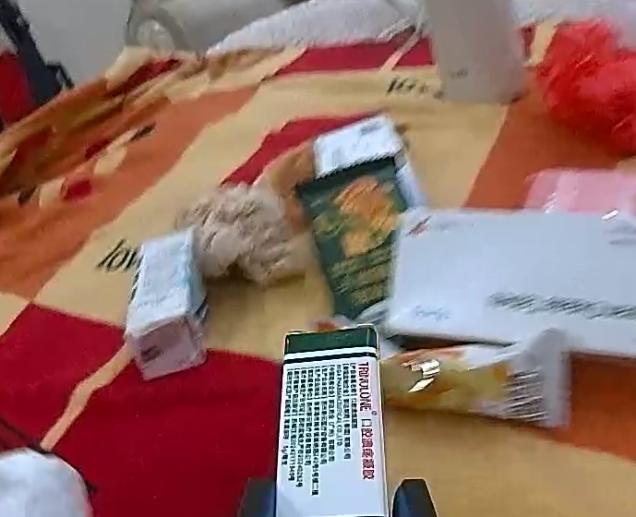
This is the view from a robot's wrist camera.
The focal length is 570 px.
farther from lens, the spot at <565, 372> or the spot at <135, 189> - the spot at <135, 189>
camera depth of the spot at <522, 270> - 0.175 m
the spot at <511, 155> depth from viewpoint - 0.305 m
camera-to-spot at <257, 185> distance - 0.365 m
